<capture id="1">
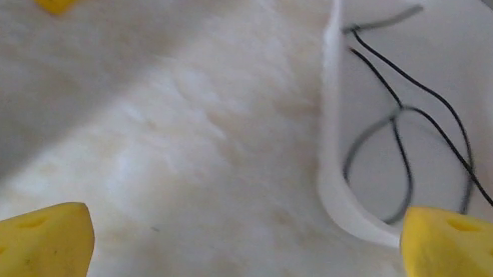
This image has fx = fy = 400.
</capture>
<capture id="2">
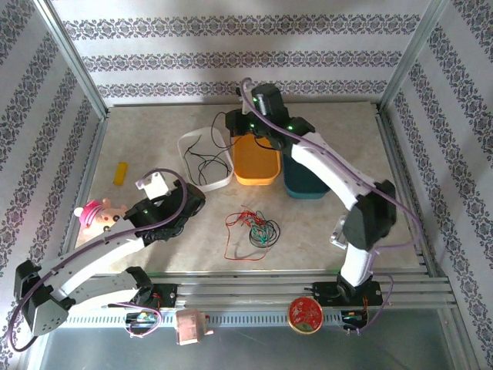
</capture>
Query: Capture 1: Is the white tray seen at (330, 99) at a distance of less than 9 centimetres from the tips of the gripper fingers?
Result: nope
